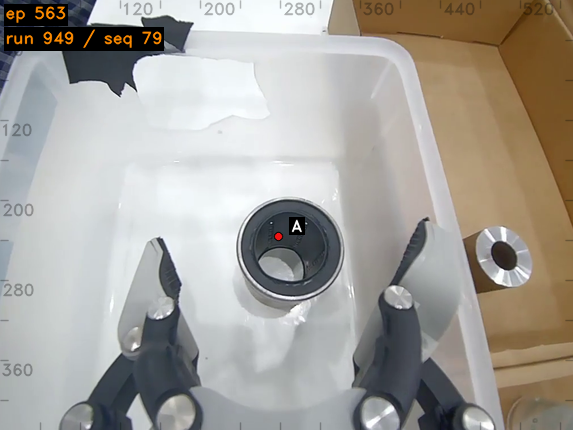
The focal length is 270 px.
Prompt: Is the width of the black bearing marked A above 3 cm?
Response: Yep.

